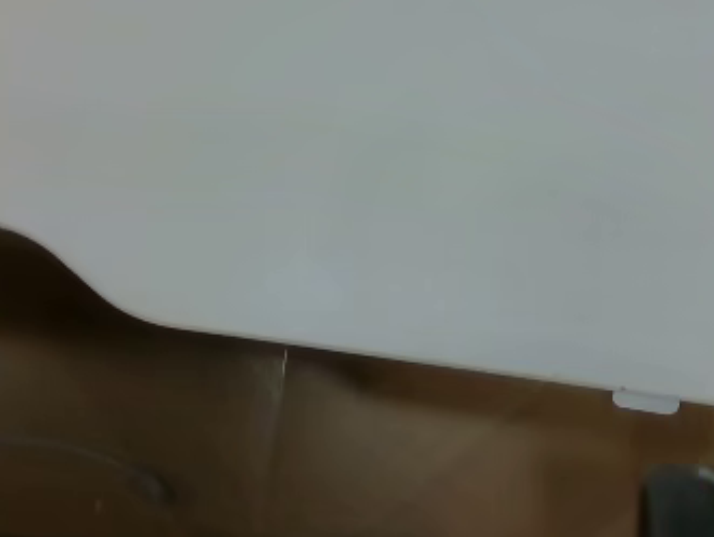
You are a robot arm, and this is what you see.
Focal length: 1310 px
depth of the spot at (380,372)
1282 mm

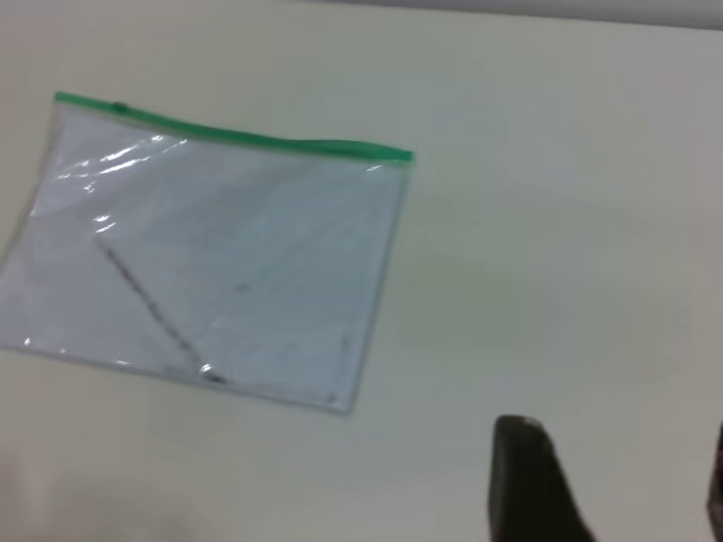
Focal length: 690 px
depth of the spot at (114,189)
582 mm

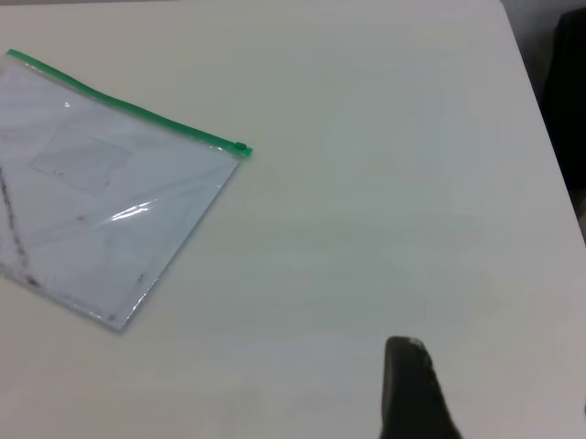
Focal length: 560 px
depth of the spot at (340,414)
462 mm

